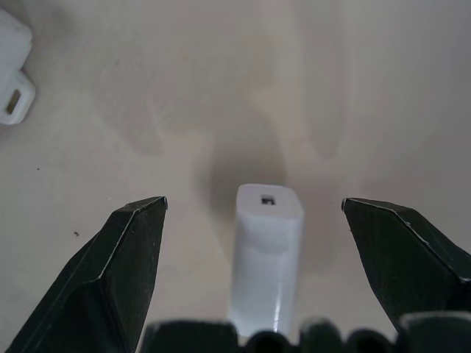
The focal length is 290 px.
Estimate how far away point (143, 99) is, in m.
0.123
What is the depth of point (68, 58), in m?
0.118
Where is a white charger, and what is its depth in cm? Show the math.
Position in the image: (268, 243)
Endpoints: (234, 259), (298, 263)
Span in the image = sqrt((298 - 234)^2 + (263 - 259)^2) = 64 px
Actual span: about 2.3 cm
Depth = focal length * actual span / span in the image = 290 * 2.3 / 64 = 10.4 cm
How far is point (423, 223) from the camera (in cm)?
7.3
